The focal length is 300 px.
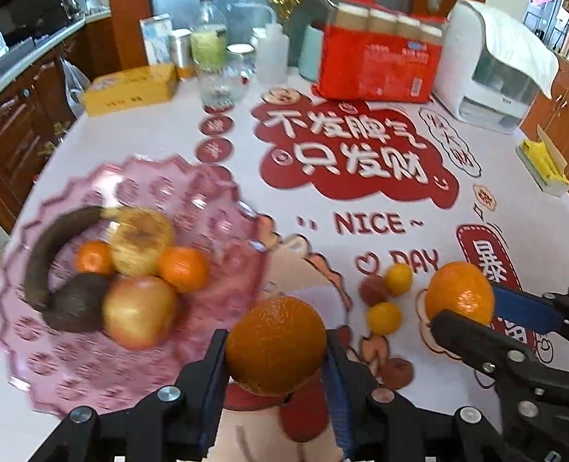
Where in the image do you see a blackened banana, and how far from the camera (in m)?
(49, 250), 0.225 m

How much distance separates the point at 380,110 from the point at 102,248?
1.760 feet

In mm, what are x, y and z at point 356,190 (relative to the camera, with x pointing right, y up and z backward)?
(97, 55, -394)

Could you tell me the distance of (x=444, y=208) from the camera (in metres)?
0.396

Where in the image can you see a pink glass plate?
(77, 371)

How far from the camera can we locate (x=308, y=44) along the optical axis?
53.2cm

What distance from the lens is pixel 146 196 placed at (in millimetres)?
307

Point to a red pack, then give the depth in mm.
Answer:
(379, 60), 483 mm

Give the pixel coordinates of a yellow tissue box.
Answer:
[544, 167]

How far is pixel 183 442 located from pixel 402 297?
0.290 m

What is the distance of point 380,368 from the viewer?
0.254m

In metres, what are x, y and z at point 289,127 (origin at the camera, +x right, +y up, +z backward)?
(0.009, 0.170, -0.471)

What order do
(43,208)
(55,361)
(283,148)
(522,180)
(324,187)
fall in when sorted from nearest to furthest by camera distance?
(55,361) < (43,208) < (324,187) < (283,148) < (522,180)

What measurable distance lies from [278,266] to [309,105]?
35.0cm

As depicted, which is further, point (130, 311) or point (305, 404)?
point (305, 404)

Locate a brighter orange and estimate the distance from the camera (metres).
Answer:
(460, 290), 0.126 metres

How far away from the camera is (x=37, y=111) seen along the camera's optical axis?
1.041 m

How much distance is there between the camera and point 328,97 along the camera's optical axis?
0.537 metres

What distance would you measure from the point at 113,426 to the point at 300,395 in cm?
20.7

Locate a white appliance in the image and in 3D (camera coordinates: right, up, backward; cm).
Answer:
[491,69], at (44.3, 36.1, -45.6)

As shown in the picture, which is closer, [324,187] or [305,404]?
[305,404]

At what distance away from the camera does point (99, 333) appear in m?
0.243

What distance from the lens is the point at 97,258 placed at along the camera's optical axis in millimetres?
252
